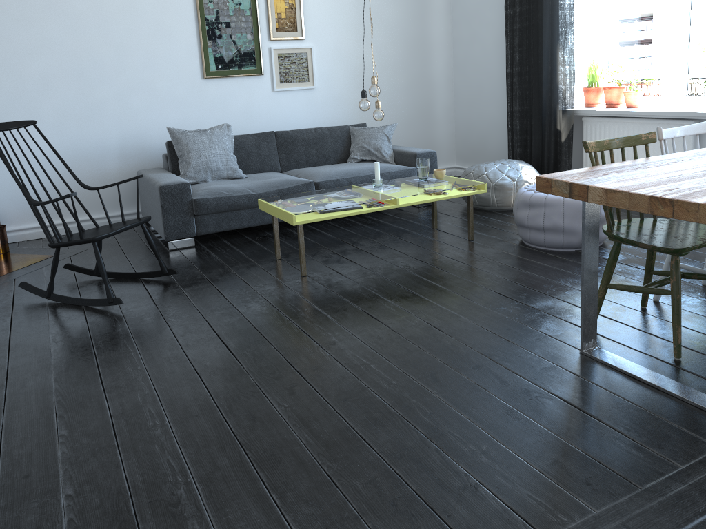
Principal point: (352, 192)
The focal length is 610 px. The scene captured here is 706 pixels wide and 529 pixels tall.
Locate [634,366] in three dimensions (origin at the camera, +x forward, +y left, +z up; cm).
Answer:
(228, -106, -65)

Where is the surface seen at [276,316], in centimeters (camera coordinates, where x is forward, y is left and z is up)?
(300, 38, -62)

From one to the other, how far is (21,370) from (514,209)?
2931 mm

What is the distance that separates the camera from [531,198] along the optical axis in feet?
12.6

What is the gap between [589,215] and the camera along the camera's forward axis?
91.7 inches

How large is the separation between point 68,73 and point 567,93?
4100 mm

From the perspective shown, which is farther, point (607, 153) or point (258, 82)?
point (258, 82)

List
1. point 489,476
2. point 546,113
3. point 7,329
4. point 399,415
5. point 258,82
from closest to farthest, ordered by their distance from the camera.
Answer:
point 489,476, point 399,415, point 7,329, point 546,113, point 258,82

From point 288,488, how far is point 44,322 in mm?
1980

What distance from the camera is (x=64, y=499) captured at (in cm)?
173

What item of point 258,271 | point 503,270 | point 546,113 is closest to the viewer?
point 503,270

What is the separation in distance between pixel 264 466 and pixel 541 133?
434 centimetres

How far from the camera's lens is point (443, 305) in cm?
303

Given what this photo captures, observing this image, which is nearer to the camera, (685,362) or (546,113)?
(685,362)

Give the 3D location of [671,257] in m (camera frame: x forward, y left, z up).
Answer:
(2.35, -1.23, -0.25)

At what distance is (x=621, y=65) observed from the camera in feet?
17.5

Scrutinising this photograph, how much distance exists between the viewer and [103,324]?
9.97ft

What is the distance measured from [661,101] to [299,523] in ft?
15.3

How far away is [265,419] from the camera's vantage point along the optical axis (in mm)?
2084

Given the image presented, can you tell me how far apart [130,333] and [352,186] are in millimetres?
8642

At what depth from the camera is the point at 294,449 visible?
1907 millimetres

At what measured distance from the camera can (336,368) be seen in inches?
95.4

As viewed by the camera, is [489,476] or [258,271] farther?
[258,271]
